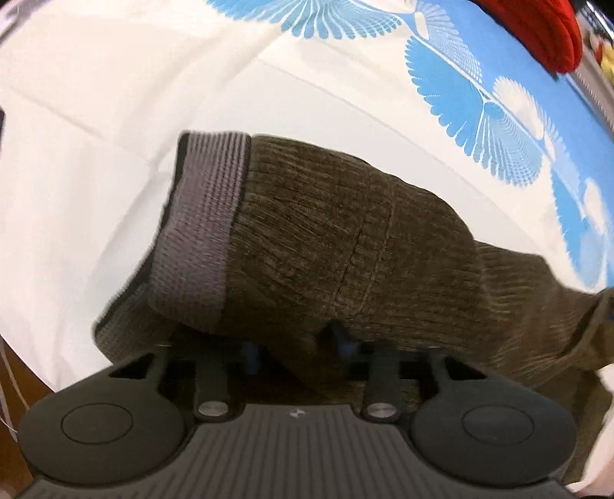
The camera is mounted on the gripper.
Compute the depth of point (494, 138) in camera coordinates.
About 28.9 centimetres
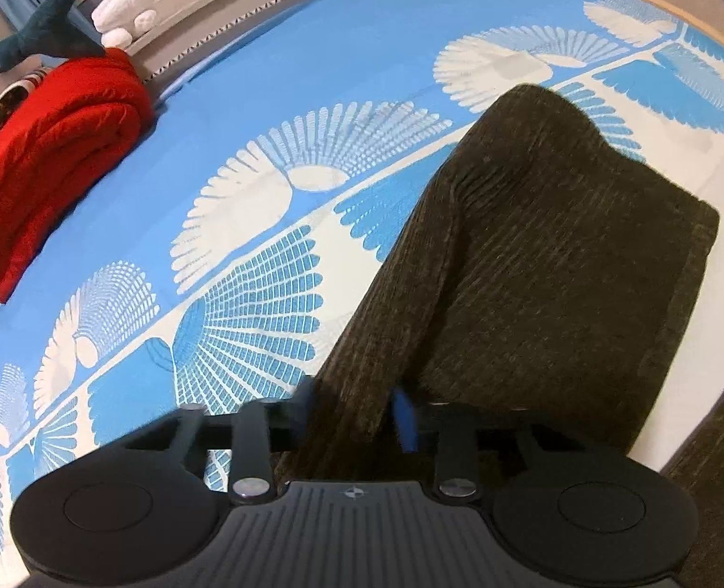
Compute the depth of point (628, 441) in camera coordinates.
About 12.5 centimetres
